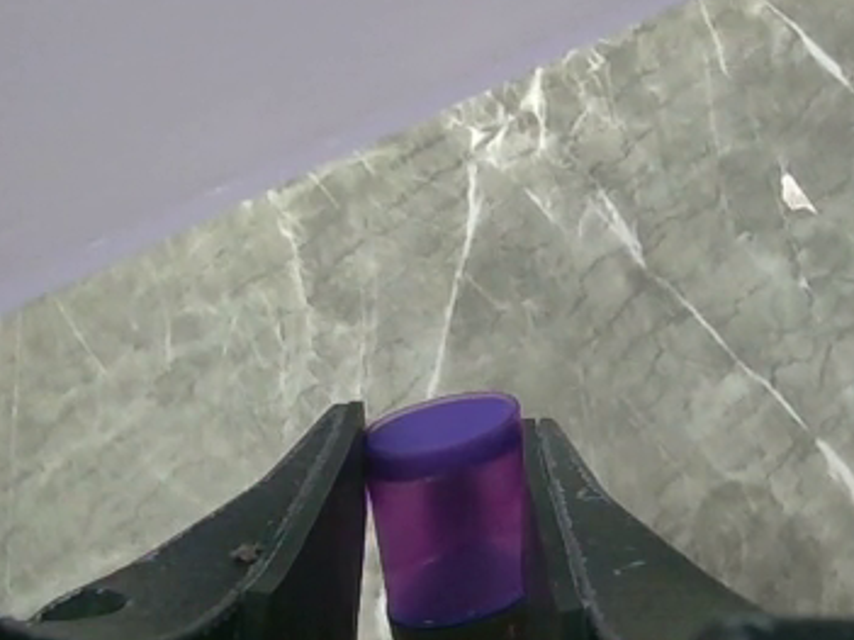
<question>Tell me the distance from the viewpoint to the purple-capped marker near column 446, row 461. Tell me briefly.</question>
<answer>About 13.3 cm from the camera.</answer>
